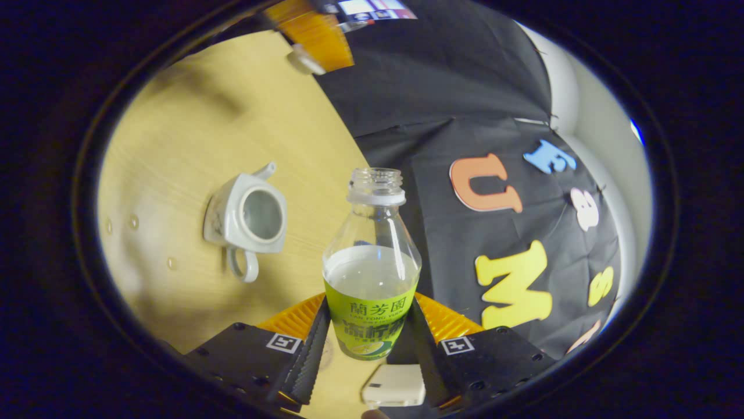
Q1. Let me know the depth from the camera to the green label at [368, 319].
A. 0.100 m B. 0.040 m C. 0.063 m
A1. A.

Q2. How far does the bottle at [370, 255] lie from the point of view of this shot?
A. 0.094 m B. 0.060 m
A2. A.

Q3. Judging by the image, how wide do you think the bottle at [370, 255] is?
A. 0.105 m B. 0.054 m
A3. B.

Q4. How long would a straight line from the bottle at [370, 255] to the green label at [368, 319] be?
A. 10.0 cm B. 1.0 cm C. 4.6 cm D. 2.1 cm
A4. C.

